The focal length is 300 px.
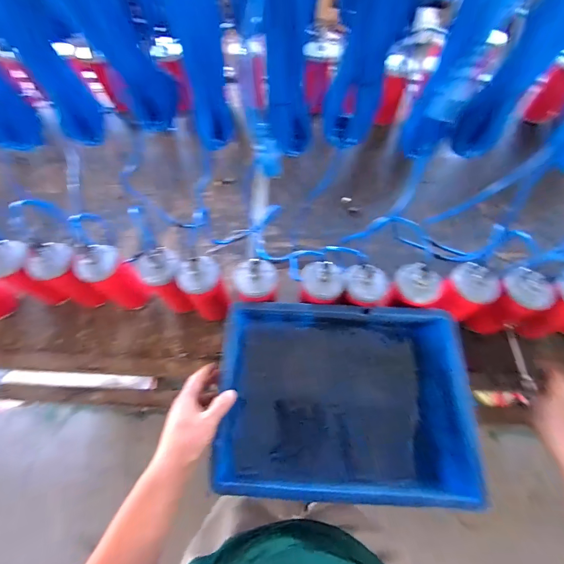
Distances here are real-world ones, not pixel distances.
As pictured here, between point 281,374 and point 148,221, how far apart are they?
19.15 inches

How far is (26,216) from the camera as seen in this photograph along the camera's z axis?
83.0cm

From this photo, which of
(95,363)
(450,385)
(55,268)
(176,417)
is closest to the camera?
(176,417)

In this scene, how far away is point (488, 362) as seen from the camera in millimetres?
631

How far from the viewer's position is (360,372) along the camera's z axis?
59.3 centimetres

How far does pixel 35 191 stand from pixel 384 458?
1.14 metres

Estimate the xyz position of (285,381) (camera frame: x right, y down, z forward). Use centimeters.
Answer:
(0.7, 20.2, 60.6)

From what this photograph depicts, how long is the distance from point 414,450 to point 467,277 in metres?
0.33

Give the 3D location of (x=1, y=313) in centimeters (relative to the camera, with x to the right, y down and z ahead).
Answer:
(-63.5, 7.1, 67.7)

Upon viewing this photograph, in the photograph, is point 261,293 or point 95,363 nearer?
point 261,293

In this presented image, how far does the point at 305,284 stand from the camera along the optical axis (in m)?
0.55

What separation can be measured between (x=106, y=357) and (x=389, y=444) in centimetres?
60.3

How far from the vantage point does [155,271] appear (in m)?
0.55

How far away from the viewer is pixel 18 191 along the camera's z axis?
2.767ft

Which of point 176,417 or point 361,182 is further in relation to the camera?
point 361,182

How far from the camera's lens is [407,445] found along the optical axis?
0.54 meters

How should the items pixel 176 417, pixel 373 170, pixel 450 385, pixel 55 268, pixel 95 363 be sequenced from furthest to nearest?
pixel 373 170 → pixel 95 363 → pixel 55 268 → pixel 450 385 → pixel 176 417

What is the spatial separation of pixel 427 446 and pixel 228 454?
0.36 meters

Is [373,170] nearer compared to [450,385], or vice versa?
[450,385]

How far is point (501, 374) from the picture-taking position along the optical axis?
618 millimetres

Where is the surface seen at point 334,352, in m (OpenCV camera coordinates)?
(0.107, 0.143, 0.604)

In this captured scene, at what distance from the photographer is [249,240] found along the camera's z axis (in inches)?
29.46

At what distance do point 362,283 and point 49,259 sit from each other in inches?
23.24
